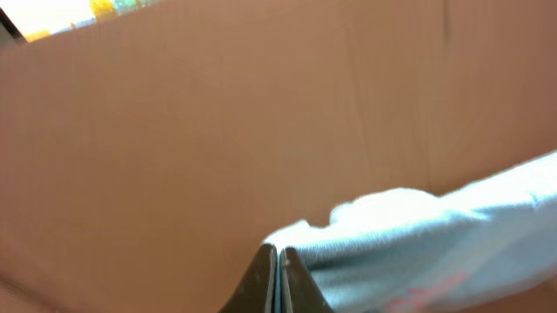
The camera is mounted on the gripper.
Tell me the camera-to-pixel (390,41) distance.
Approx. 0.484 m.

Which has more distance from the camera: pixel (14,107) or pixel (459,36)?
Pixel (459,36).

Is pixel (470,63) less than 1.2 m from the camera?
Yep.

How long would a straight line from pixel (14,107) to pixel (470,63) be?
Approx. 0.769 m.

